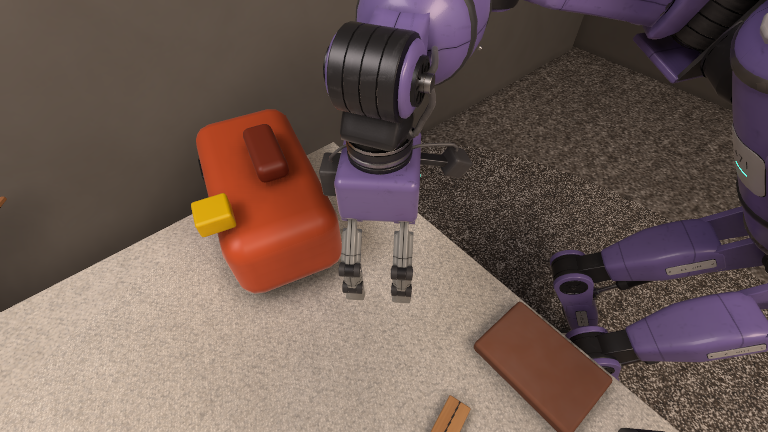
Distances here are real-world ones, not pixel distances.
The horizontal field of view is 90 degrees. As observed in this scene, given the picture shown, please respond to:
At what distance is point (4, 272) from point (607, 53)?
10.621ft

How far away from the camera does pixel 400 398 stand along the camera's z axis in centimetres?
53.7

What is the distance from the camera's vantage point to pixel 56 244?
1.177 m

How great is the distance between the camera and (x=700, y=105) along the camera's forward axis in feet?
7.419

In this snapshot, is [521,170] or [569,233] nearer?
[569,233]

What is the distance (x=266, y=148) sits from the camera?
0.615m

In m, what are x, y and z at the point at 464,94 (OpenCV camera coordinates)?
(0.450, -0.679, 2.158)

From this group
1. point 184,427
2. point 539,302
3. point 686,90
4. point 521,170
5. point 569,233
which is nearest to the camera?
point 184,427

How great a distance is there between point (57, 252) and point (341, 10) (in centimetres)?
120.4

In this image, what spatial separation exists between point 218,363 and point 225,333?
0.046 metres

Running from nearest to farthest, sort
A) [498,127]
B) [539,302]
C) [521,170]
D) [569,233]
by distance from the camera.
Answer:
[539,302], [569,233], [521,170], [498,127]

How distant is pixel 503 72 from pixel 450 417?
2.194 metres

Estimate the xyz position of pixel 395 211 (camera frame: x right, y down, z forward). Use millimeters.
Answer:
(11, -4, 375)

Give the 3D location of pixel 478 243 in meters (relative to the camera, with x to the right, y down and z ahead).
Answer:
(0.401, 0.117, 1.638)

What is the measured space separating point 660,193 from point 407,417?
6.063 feet

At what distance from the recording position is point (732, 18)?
0.551m

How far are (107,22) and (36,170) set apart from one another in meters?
0.440

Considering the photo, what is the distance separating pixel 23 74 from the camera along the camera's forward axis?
899 millimetres

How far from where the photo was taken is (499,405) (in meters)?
0.530

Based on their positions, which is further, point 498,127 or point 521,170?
point 498,127

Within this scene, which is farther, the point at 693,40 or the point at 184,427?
the point at 693,40

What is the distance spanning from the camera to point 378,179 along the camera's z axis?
354mm

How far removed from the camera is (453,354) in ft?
1.888
